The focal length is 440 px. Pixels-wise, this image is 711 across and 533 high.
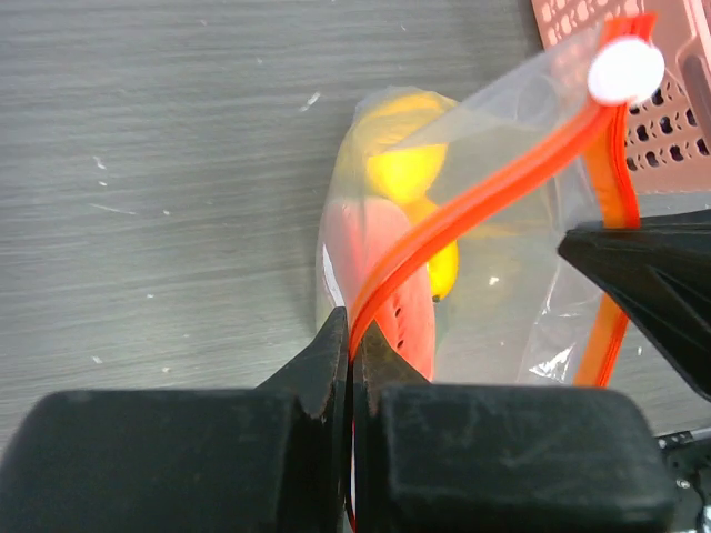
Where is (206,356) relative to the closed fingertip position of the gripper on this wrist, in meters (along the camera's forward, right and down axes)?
(0.234, -0.130, 0.061)

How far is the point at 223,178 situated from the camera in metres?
0.380

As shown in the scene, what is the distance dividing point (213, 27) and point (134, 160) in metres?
0.134

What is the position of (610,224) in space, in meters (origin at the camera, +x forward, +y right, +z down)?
(0.171, 0.101, -0.017)

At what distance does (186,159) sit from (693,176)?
404 millimetres

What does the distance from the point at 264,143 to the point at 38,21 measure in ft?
0.664

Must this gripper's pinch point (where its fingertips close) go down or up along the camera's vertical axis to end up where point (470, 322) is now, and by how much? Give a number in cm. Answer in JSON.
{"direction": "down", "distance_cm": 3.6}

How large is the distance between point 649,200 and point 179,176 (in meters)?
0.468

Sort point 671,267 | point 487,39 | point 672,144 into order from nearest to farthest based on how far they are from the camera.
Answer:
point 671,267, point 672,144, point 487,39

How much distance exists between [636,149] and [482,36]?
0.578 ft

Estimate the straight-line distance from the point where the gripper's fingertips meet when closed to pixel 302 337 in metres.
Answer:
0.256

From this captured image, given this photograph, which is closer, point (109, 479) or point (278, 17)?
point (109, 479)

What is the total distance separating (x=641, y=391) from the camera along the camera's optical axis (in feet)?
1.513

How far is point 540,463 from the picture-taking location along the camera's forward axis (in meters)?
0.031

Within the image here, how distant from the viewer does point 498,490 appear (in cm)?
3.0

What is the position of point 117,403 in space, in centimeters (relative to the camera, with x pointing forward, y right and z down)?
(3.4, -1.9, 1.1)

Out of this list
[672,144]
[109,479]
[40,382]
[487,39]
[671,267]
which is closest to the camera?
[109,479]

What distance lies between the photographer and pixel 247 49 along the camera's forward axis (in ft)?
1.245

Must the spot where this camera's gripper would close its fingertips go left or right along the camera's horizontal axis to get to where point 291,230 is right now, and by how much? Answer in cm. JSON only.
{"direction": "left", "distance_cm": 5.5}

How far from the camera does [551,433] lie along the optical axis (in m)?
0.033

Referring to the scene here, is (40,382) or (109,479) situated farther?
(40,382)

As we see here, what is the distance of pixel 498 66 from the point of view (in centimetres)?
41.9

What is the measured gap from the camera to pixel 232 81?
378 millimetres

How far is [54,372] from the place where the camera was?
363 mm

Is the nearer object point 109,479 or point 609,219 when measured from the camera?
point 109,479

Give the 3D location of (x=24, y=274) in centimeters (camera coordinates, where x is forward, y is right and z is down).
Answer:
(35.6, -27.4, 0.5)

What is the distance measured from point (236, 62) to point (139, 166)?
123mm
